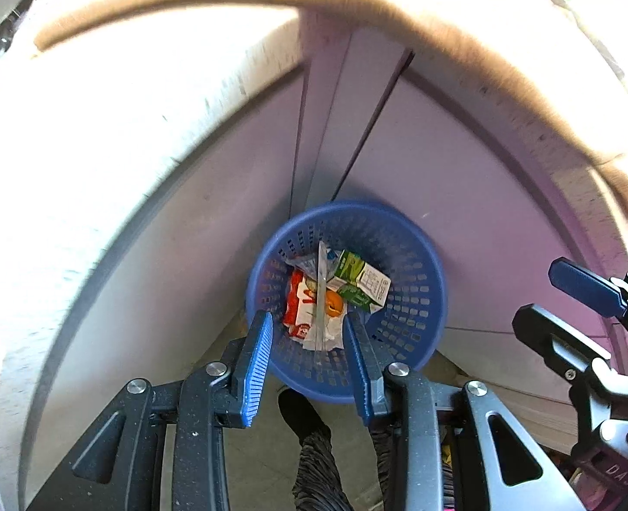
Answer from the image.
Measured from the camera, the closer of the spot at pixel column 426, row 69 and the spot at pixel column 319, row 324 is the spot at pixel column 426, row 69.
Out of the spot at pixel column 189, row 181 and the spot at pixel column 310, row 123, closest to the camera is the spot at pixel column 189, row 181.
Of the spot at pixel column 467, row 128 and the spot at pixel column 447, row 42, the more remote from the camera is the spot at pixel column 467, row 128.
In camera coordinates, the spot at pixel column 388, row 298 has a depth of 18.2 inches.
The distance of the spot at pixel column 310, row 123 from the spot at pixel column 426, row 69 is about 4.8 inches.
